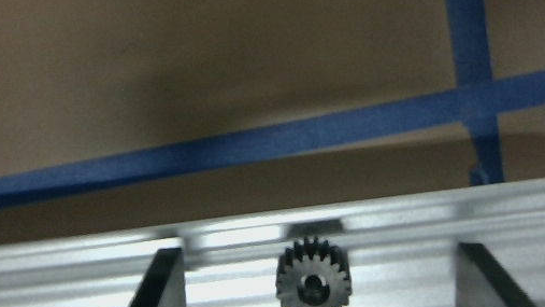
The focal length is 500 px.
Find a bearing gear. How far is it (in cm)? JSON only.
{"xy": [313, 275], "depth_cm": 14.4}
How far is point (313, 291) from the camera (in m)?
0.142
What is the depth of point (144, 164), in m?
0.150
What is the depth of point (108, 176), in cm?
15.2
